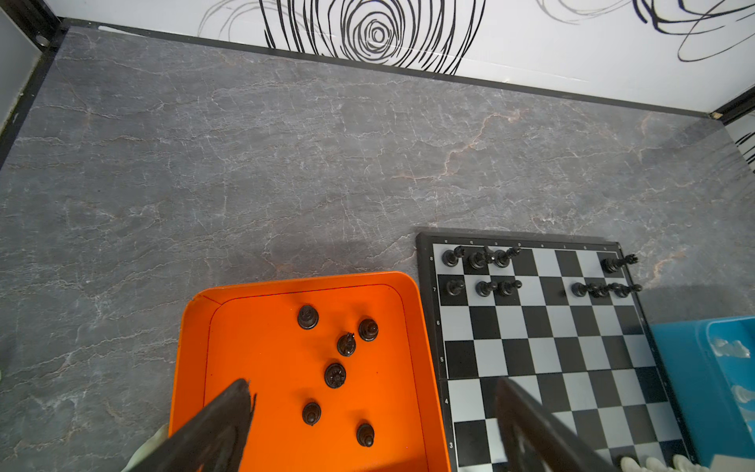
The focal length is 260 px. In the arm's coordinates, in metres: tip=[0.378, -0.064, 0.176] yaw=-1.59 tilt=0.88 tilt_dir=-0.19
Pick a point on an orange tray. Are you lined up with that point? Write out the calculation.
Orange tray: pixel (242, 338)
Spot straight below the gripper: (338, 372)
Gap right in the image ≈ -0.087 m
Gap up in the image ≈ 0.027 m
Image right, in the arm's axes = (cos(yaw), sin(yaw)) = (cos(-1.59), sin(-1.59)) = (-0.019, -1.000)
Image up, in the arm's axes = (-sin(yaw), cos(yaw)) = (1.000, -0.019)
Move = gap right × image right + gap up × image up = -0.087 × (-0.019, -1.000) + 0.027 × (1.000, -0.019) = (0.029, 0.086) m
Goal = tip + move = (0.378, -0.064) + (0.029, 0.086) = (0.407, 0.022) m
Length of the move = √(0.029² + 0.086²) = 0.091 m
Lined up (within 0.02 m)? 0.091 ≥ 0.02, so no
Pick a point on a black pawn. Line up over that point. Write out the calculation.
Black pawn: pixel (452, 256)
Spot straight below the gripper: (338, 372)
Gap right in the image ≈ 0.117 m
Gap up in the image ≈ 0.103 m
Image right, in the arm's axes = (cos(yaw), sin(yaw)) = (cos(-1.59), sin(-1.59)) = (-0.019, -1.000)
Image up, in the arm's axes = (-sin(yaw), cos(yaw)) = (1.000, -0.019)
Move = gap right × image right + gap up × image up = 0.117 × (-0.019, -1.000) + 0.103 × (1.000, -0.019) = (0.101, -0.119) m
Goal = tip + move = (0.378, -0.064) + (0.101, -0.119) = (0.479, -0.183) m
Length of the move = √(0.101² + (-0.119)²) = 0.156 m
Lined up before the move (within 0.02 m)? 0.156 ≥ 0.02, so no
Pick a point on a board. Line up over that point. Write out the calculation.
Board: pixel (572, 346)
Spot straight below the gripper: (338, 372)
Gap right in the image ≈ 0.251 m
Gap up in the image ≈ 0.019 m
Image right, in the arm's axes = (cos(yaw), sin(yaw)) = (cos(-1.59), sin(-1.59)) = (-0.019, -1.000)
Image up, in the arm's axes = (-sin(yaw), cos(yaw)) = (1.000, -0.019)
Move = gap right × image right + gap up × image up = 0.251 × (-0.019, -1.000) + 0.019 × (1.000, -0.019) = (0.014, -0.251) m
Goal = tip + move = (0.378, -0.064) + (0.014, -0.251) = (0.392, -0.315) m
Length of the move = √(0.014² + (-0.251)²) = 0.251 m
Lined up before the move (within 0.02 m)? 0.251 ≥ 0.02, so no
